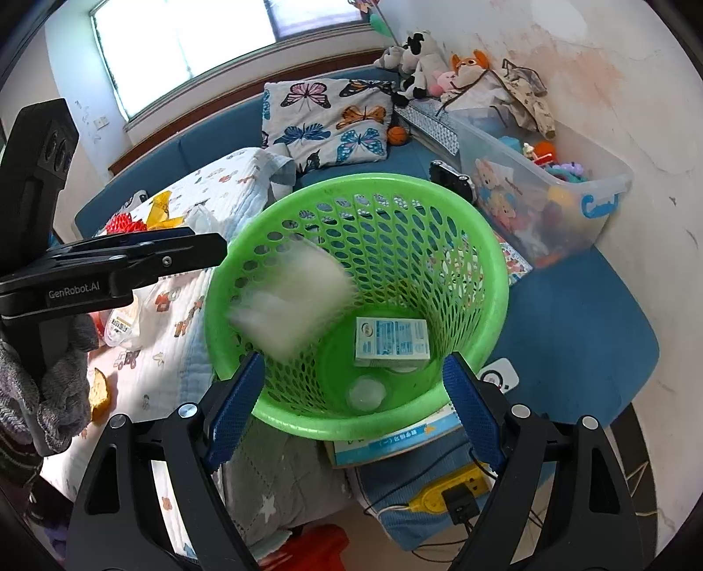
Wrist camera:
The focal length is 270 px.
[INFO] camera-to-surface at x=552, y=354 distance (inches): 15
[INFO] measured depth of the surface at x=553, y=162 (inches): 20
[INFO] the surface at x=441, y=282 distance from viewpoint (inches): 13
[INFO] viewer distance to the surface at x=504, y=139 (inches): 24
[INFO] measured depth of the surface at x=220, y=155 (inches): 44
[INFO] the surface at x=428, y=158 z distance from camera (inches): 37
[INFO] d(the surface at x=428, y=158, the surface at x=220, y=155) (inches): 39
